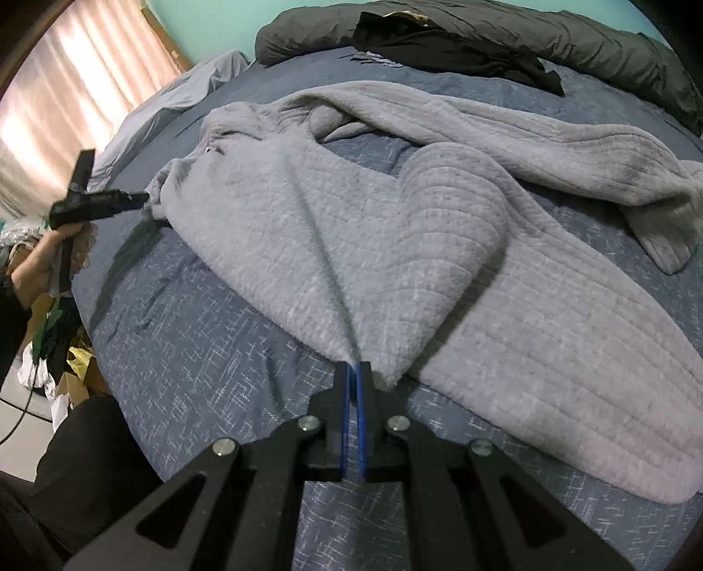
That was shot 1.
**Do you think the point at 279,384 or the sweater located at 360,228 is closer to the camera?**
the point at 279,384

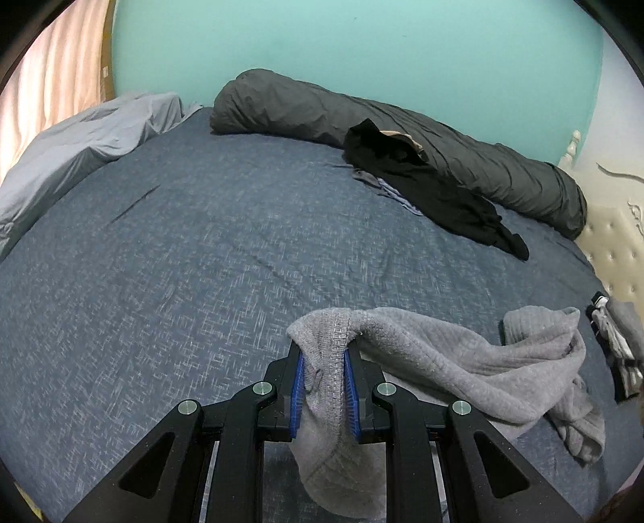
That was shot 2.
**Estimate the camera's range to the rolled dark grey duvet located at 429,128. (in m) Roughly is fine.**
~0.81 metres

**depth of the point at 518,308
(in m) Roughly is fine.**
~0.41 metres

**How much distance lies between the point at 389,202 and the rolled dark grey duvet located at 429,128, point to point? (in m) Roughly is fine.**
~0.51 metres

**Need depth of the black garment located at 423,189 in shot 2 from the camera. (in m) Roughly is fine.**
~0.65 metres

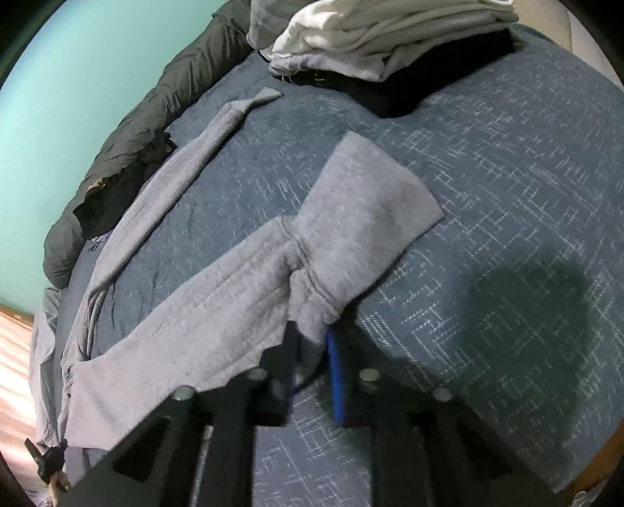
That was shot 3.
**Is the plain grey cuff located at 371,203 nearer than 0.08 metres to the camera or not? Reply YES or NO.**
NO

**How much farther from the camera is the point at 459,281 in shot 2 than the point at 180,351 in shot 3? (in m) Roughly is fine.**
0.25 metres

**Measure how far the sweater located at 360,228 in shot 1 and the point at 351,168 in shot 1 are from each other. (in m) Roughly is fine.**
~0.08 metres

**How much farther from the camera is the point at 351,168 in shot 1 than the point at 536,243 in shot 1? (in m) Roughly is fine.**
~0.06 metres

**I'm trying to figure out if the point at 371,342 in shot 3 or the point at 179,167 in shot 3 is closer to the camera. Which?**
the point at 371,342 in shot 3

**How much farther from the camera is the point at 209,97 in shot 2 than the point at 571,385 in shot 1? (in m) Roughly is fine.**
0.84 metres

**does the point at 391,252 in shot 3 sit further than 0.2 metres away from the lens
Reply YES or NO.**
NO

